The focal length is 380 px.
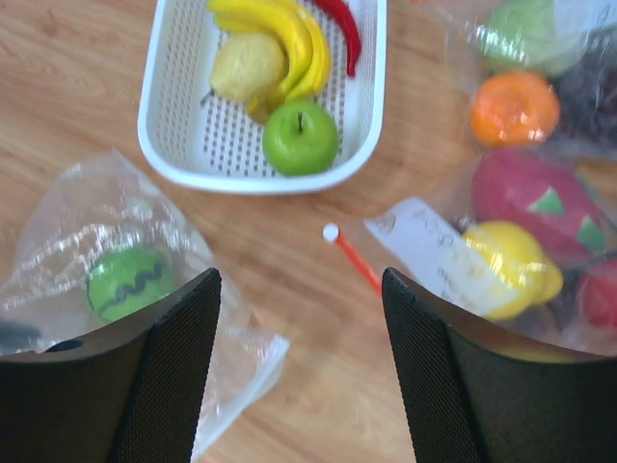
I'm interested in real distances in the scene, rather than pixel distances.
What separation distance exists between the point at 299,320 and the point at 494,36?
35.4 centimetres

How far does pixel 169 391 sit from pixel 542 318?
313mm

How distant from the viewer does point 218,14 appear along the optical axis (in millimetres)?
438

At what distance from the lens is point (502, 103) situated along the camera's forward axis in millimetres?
364

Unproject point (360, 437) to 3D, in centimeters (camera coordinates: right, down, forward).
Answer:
(5.5, 20.3, 36.3)

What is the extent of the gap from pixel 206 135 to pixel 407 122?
0.237 metres

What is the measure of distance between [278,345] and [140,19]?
18.92 inches

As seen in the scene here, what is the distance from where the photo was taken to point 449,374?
82 mm

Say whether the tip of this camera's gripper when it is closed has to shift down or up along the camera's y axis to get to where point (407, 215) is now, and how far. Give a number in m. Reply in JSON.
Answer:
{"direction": "up", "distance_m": 0.032}

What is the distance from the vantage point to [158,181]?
0.444 meters

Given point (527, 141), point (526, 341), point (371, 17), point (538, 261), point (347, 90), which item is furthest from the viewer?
point (347, 90)

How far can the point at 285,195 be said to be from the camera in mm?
426

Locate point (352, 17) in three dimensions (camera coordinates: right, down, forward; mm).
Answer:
(57, -252, 440)

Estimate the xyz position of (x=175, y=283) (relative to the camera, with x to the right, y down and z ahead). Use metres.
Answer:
(-0.128, 0.053, 0.371)

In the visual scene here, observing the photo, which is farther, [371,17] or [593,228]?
[371,17]

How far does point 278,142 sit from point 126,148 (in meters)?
0.216

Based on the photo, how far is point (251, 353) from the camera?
0.922ft

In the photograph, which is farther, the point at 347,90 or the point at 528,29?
the point at 347,90

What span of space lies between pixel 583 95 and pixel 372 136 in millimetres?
214

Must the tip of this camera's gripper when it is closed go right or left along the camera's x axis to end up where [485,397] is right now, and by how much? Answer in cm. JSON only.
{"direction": "right", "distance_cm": 3.3}

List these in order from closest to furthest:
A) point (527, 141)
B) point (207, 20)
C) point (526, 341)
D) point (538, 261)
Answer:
1. point (526, 341)
2. point (538, 261)
3. point (527, 141)
4. point (207, 20)

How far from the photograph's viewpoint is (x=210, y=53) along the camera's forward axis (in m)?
0.471

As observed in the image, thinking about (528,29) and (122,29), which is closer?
(528,29)

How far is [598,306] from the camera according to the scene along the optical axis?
0.297m

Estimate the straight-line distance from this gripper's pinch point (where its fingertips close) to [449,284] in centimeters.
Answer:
18.7

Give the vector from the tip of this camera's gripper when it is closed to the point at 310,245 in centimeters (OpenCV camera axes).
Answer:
(0.8, -0.3, 26.2)

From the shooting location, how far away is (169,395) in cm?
9.3
